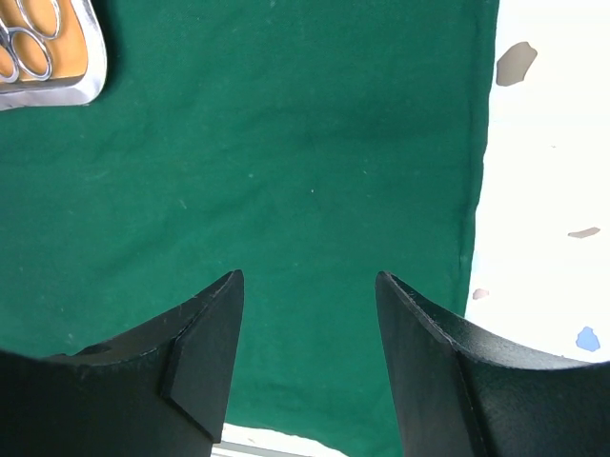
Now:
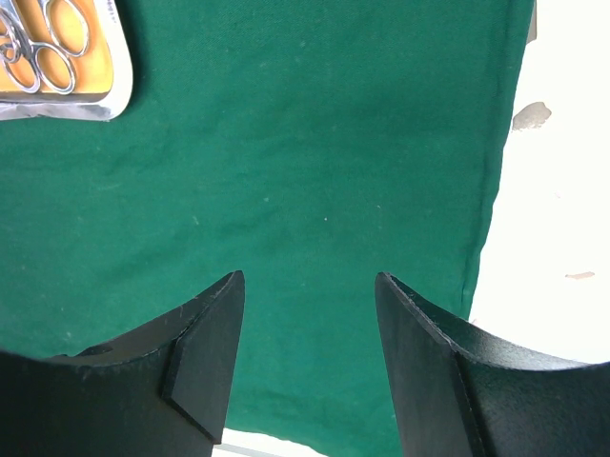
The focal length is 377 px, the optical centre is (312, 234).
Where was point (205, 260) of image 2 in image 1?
[196, 246]
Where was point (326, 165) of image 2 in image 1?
[307, 132]
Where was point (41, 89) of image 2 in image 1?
[20, 78]
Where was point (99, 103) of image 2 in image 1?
[76, 86]
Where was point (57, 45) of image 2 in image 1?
[31, 28]
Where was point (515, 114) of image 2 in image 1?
[498, 58]
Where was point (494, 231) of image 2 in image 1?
[488, 191]
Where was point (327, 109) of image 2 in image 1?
[303, 71]
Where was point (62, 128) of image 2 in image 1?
[45, 117]
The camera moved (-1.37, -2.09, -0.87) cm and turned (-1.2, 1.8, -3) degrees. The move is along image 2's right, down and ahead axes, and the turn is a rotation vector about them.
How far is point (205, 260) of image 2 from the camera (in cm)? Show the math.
In image 1: (196, 246)
Lens distortion: small
Corrected for the turn = (196, 246) rotated by (1.2, -1.8, 3) degrees = (183, 232)
Shift in y = 232 - 260 = -28 px
Pixels from centre = 232 - 234 = -2 px
Depth = (focal length * move down - pixels from centre * move ahead) / shift = (377 * (-2.09) - (-2) * (-0.87)) / (-28) = (-787.93 - 1.74) / (-28) = -789.67 / (-28) = 28.2 cm
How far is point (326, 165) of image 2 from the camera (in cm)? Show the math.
In image 1: (307, 132)
Lens distortion: small
Corrected for the turn = (307, 132) rotated by (1.2, -1.8, 3) degrees = (301, 123)
Shift in y = 123 - 165 = -42 px
Pixels from centre = 123 - 234 = -111 px
Depth = (focal length * move down - pixels from centre * move ahead) / shift = (377 * (-2.09) - (-111) * (-0.87)) / (-42) = (-787.93 - 96.57) / (-42) = -884.5 / (-42) = 21.1 cm
